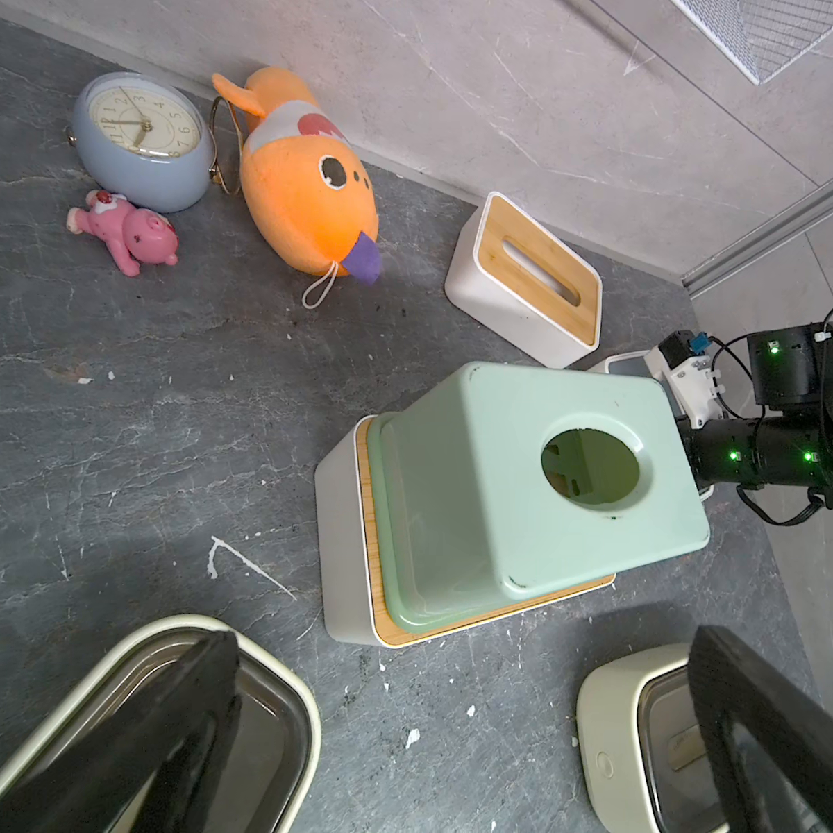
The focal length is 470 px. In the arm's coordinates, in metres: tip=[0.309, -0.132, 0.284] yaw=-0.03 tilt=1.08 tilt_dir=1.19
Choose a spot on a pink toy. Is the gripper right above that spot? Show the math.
Pink toy: pixel (138, 235)
Going straight down, the gripper lands at: (262, 669)
Error right in the picture ≈ -0.126 m
Error up in the picture ≈ 0.250 m
Picture right, in the arm's axes = (cos(yaw), sin(yaw)) = (cos(-0.03), sin(-0.03)) = (1.000, -0.030)
Picture up, in the arm's axes = (-sin(yaw), cos(yaw)) = (0.030, 1.000)
Move = error right × picture right + error up × picture up = -0.126 × (1.000, -0.030) + 0.250 × (0.030, 1.000) = (-0.118, 0.254) m
Target = tip + move = (0.309, -0.132) + (-0.118, 0.254) = (0.191, 0.122) m
Distance to move = √((-0.118)² + 0.254²) = 0.280 m
Lined up (within 0.02 m)? 0.280 ≥ 0.02, so no
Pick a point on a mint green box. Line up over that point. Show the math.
Mint green box: pixel (513, 435)
Going straight down, the gripper lands at: (262, 669)
Error right in the picture ≈ 0.073 m
Error up in the picture ≈ 0.093 m
Picture right, in the arm's axes = (cos(yaw), sin(yaw)) = (cos(-0.03), sin(-0.03)) = (1.000, -0.030)
Picture up, in the arm's axes = (-sin(yaw), cos(yaw)) = (0.030, 1.000)
Move = error right × picture right + error up × picture up = 0.073 × (1.000, -0.030) + 0.093 × (0.030, 1.000) = (0.076, 0.091) m
Target = tip + move = (0.309, -0.132) + (0.076, 0.091) = (0.385, -0.041) m
Distance to move = √(0.076² + 0.091²) = 0.119 m
Lined up to begin with (within 0.02 m)? 0.119 ≥ 0.02, so no
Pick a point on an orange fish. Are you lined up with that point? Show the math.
Orange fish: pixel (305, 175)
Going straight down, the gripper lands at: (262, 669)
Error right in the picture ≈ -0.036 m (as if seen from straight overhead; perspective puts the point's pixel right of the landing spot)
Error up in the picture ≈ 0.296 m
Picture right, in the arm's axes = (cos(yaw), sin(yaw)) = (cos(-0.03), sin(-0.03)) = (1.000, -0.030)
Picture up, in the arm's axes = (-sin(yaw), cos(yaw)) = (0.030, 1.000)
Move = error right × picture right + error up × picture up = -0.036 × (1.000, -0.030) + 0.296 × (0.030, 1.000) = (-0.027, 0.297) m
Target = tip + move = (0.309, -0.132) + (-0.027, 0.297) = (0.282, 0.165) m
Distance to move = √((-0.027)² + 0.297²) = 0.298 m
Lined up (within 0.02 m)? 0.298 ≥ 0.02, so no
